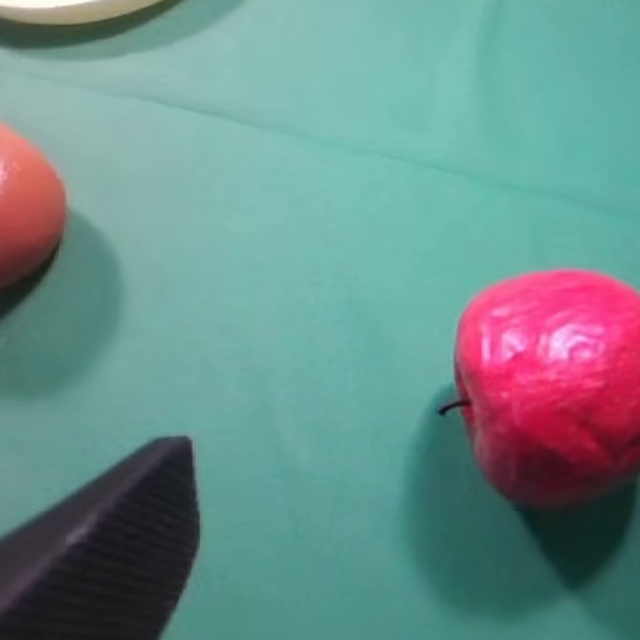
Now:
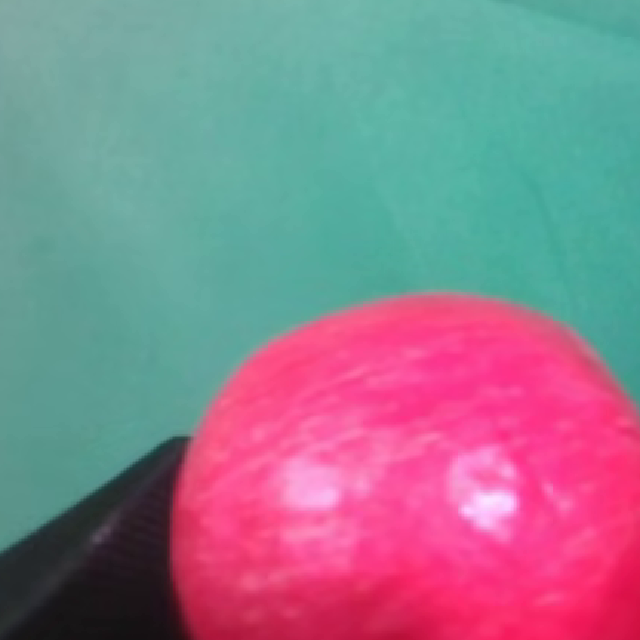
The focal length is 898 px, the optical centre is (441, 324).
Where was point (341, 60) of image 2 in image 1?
[505, 164]
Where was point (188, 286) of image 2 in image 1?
[410, 280]
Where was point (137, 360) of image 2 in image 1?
[377, 320]
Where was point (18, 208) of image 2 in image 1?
[312, 235]
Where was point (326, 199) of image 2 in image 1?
[495, 235]
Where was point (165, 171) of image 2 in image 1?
[399, 218]
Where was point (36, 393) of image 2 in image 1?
[314, 336]
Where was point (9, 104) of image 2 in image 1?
[312, 182]
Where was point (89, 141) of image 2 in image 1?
[356, 202]
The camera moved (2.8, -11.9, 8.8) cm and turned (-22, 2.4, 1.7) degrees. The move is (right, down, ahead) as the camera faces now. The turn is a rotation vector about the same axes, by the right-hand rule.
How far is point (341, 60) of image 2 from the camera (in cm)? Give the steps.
Match in image 1: (505, 164)
Lens distortion: small
With the camera's turn undone = (505, 164) rotated by (22, -2.4, -1.7) degrees = (463, -240)
Shift in y = -240 - 60 = -300 px
Pixels from centre = -240 - 324 = -564 px
Depth = (focal length * move down - pixels from centre * move ahead) / shift = (898 * (-11.9) - (-564) * 8.8) / (-300) = (-10686.2 - (-4963.2)) / (-300) = -5723 / (-300) = 19.1 cm
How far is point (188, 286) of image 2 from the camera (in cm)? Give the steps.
Match in image 1: (410, 280)
Lens distortion: small
With the camera's turn undone = (410, 280) rotated by (22, -2.4, -1.7) degrees = (360, -90)
Shift in y = -90 - 286 = -376 px
Pixels from centre = -90 - 324 = -414 px
Depth = (focal length * move down - pixels from centre * move ahead) / shift = (898 * (-11.9) - (-414) * 8.8) / (-376) = (-10686.2 - (-3643.2)) / (-376) = -7043 / (-376) = 18.7 cm
